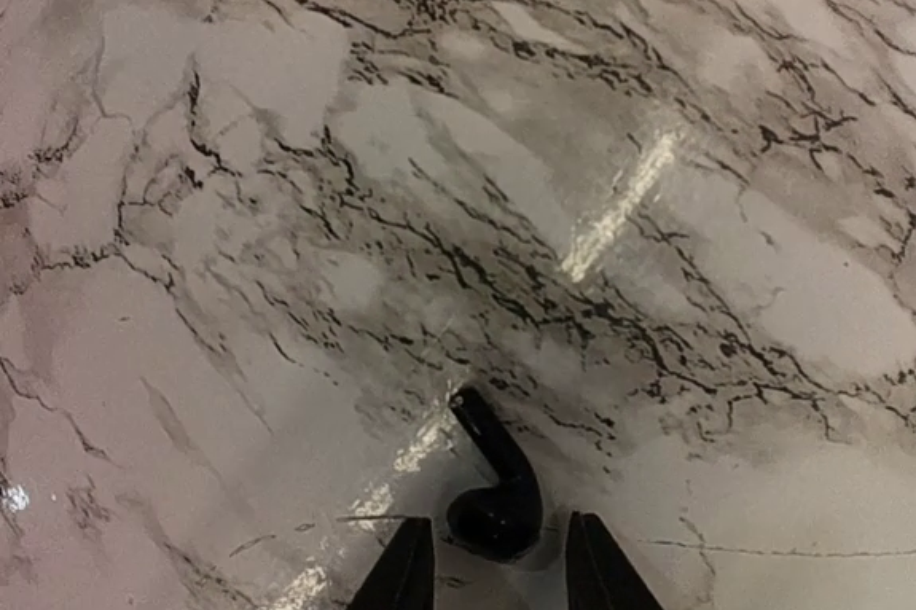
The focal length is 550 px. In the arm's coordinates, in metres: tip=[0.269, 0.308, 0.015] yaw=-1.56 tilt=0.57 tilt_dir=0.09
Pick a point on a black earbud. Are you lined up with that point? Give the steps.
Black earbud: at (494, 521)
Spot straight below the gripper: (502, 540)
Error right in the image ≈ -0.002 m
Error up in the image ≈ 0.004 m
Image right, in the arm's axes = (cos(yaw), sin(yaw)) = (cos(-1.56), sin(-1.56)) = (0.011, -1.000)
Image up, in the arm's axes = (-sin(yaw), cos(yaw)) = (1.000, 0.011)
Move = error right × image right + error up × image up = -0.002 × (0.011, -1.000) + 0.004 × (1.000, 0.011) = (0.004, 0.002) m
Goal = tip + move = (0.269, 0.308) + (0.004, 0.002) = (0.273, 0.310) m
Length of the move = √(0.004² + 0.002²) = 0.004 m
Lined up (within 0.02 m)? 0.004 < 0.02, so yes
